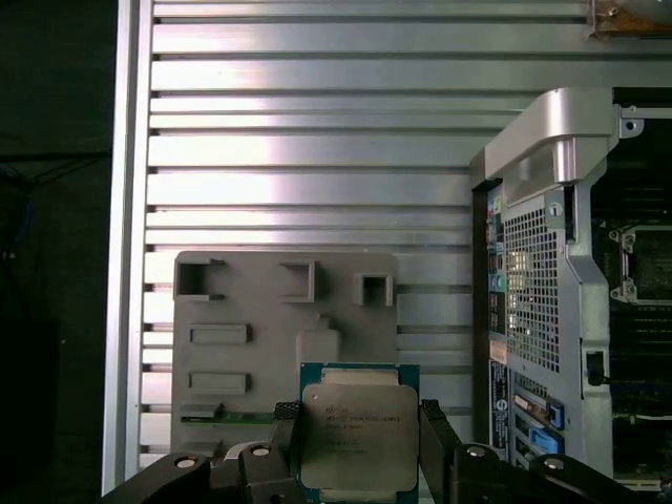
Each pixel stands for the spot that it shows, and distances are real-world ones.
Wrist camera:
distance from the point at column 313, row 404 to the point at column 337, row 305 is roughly 26 cm
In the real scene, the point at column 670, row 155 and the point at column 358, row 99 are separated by 28 cm, point to point.
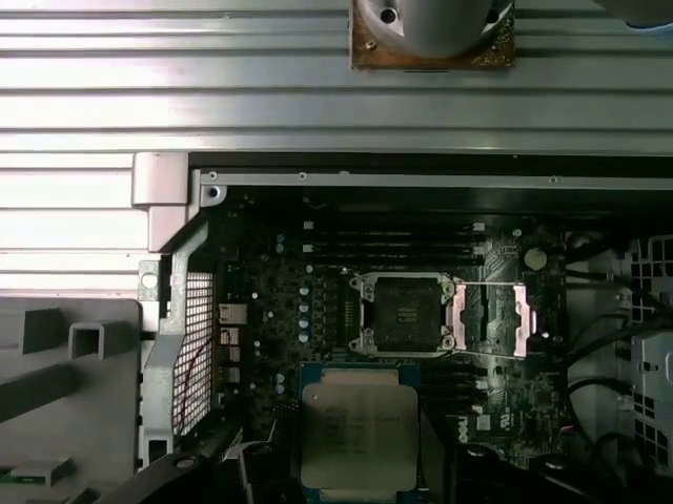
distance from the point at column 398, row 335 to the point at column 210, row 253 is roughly 17 cm
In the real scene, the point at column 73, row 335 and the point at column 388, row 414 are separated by 31 cm, point to point.
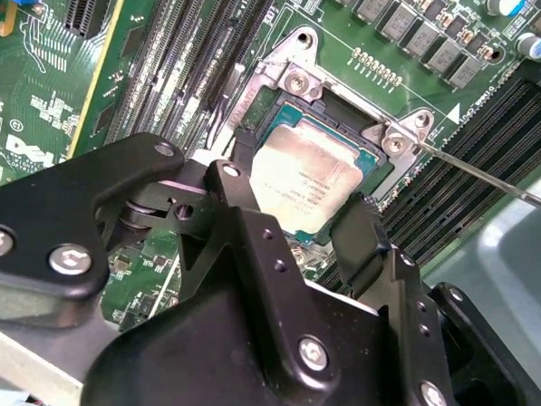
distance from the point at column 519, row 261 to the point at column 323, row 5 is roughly 13 cm
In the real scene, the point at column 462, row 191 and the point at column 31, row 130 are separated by 19 cm, point to point.
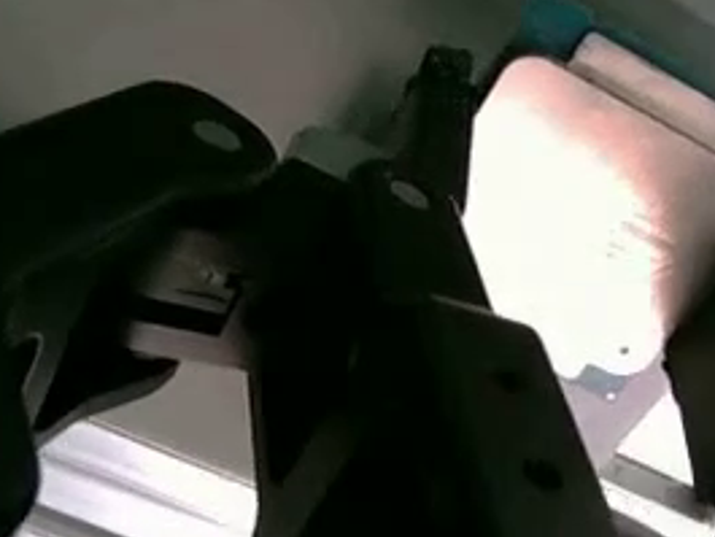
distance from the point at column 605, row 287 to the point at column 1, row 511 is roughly 10 cm
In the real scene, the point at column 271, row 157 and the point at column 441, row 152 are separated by 2 cm, point to point.
